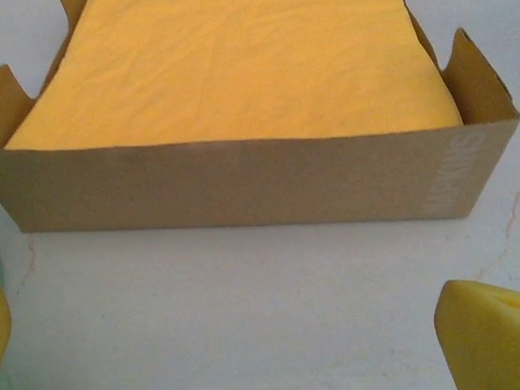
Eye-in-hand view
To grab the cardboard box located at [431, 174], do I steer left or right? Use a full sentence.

Aligning the TCP with the cardboard box located at [431, 174] requires a shift to the right.

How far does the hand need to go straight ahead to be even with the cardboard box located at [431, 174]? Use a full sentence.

For the fingertips to be even with the cardboard box located at [431, 174], the arm must advance 0.070 m.

